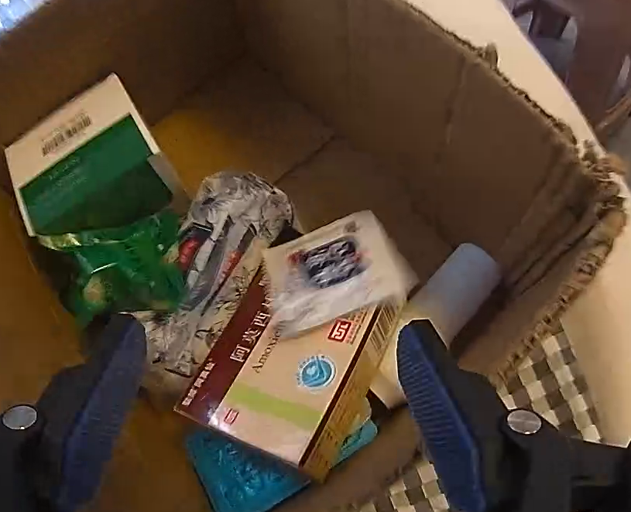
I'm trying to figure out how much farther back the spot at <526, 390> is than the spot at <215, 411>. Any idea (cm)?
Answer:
5.0 cm
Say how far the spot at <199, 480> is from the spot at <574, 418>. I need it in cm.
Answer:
21.9 cm
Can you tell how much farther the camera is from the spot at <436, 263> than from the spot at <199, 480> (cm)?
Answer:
4.3 cm
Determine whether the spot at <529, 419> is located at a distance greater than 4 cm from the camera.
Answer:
yep
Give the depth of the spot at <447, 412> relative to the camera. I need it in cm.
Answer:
8.9 cm
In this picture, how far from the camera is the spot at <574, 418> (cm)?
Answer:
24.0 cm
